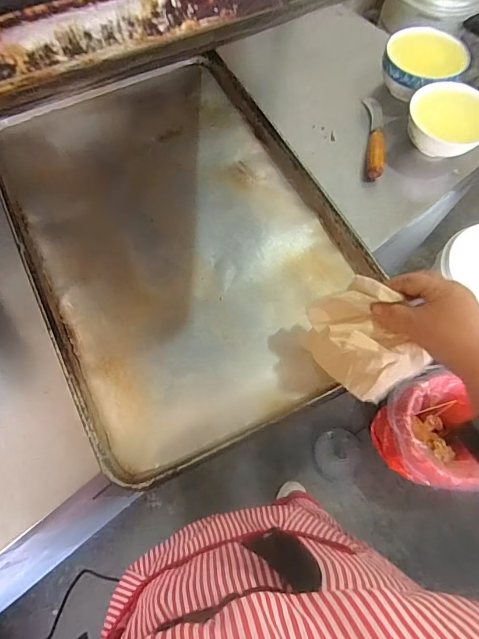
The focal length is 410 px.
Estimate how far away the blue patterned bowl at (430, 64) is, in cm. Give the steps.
Endpoints: (382, 62), (470, 62)
True size ≈ 14.4 cm
Size in pixels = 470 − 382 = 88 px
Depth = focal length × true size ÷ size in pixels = 410 × 14.4 ÷ 88 = 67.1 cm
